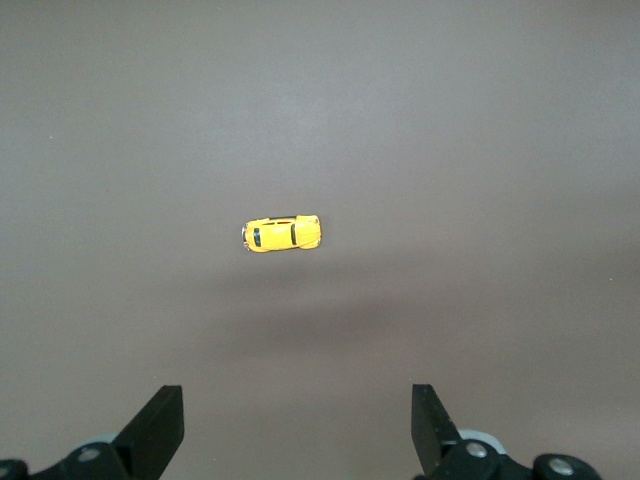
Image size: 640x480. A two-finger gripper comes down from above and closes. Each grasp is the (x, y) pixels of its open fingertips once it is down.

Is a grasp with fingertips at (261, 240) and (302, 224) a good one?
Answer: No

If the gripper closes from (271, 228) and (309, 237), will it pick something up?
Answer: No

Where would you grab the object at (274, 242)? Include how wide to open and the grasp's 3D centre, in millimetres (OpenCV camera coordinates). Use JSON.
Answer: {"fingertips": [[281, 210], [282, 254]], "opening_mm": 63, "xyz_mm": [-59, -16, 553]}

